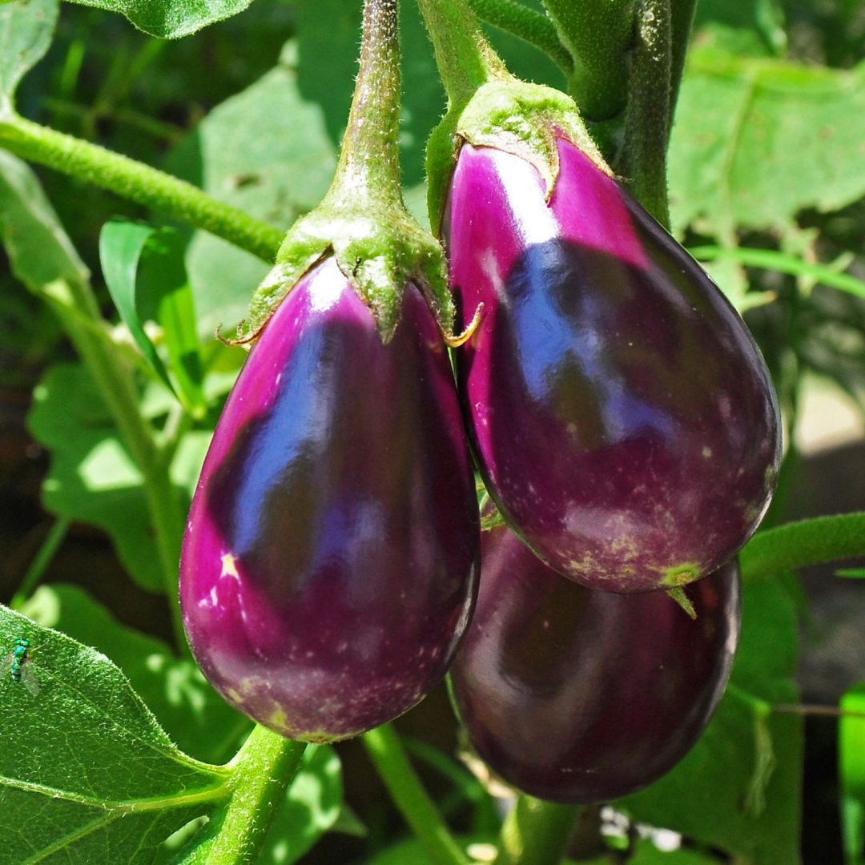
- camera to the eggplant calyx seen at (359, 258) distance pls
Give it in m.
- Roughly 0.467 m from the viewpoint.
- Measure the straight-line distance from the eggplant calyx seen at (359, 258) to the purple eggplant seen at (333, 518). Give it in m.
- 0.071 m
- Determine whether point (426, 641) or point (73, 727) is closer to the camera.
- It's point (426, 641).
- Guess how far the purple eggplant seen at (333, 518) is from the lens. Give it in m.
- Estimated at 0.438 m.
- Quick one: depth of point (533, 265) in m?
- Estimated at 0.457 m.
- i need the depth for point (516, 289)
Give it in m.
- It's about 0.457 m away.
